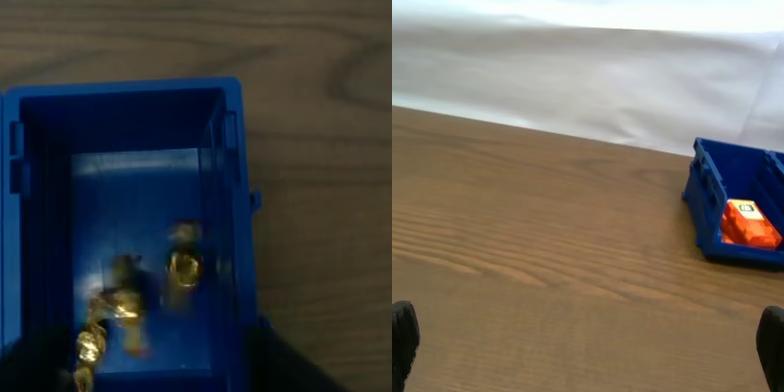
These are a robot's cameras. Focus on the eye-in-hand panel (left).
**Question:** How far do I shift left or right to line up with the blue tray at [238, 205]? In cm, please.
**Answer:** Measured left/right from the fingertips, the blue tray at [238, 205] sits 3.1 cm right.

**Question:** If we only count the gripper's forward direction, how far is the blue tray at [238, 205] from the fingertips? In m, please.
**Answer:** Projected onto the approach axis, the distance from the fingertips to the blue tray at [238, 205] comes to 0.058 m.

